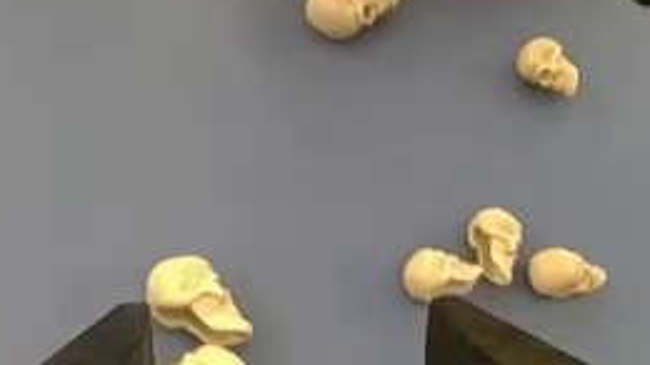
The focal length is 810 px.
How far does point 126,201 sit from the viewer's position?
262 mm

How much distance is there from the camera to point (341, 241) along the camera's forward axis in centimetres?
26.8

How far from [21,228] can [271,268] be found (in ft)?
0.268

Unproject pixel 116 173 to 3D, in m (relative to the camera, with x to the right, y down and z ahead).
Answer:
(-0.071, -0.003, 0.267)

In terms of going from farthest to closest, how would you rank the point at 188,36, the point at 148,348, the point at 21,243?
1. the point at 188,36
2. the point at 21,243
3. the point at 148,348

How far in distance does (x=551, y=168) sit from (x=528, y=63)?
1.60 inches

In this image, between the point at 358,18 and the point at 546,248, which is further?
the point at 358,18

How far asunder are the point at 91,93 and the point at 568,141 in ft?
0.563

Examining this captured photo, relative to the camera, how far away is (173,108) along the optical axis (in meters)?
0.284

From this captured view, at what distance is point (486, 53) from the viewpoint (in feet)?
1.055

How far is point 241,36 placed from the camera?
306 millimetres

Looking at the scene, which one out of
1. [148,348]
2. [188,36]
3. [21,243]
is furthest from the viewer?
[188,36]

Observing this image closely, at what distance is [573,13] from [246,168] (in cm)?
15.2

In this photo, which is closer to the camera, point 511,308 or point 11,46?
point 511,308

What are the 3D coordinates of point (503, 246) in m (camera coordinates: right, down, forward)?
(0.055, 0.020, 0.267)

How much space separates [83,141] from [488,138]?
0.143 m

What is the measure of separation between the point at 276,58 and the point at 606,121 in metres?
0.122

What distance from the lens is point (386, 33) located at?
1.044ft

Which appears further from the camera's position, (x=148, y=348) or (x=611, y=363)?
(x=611, y=363)

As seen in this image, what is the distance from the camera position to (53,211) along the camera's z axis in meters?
0.256

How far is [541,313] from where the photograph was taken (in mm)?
267

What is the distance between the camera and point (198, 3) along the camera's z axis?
0.312 m

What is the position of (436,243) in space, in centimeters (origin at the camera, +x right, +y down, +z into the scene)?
(3.5, 2.0, 27.4)
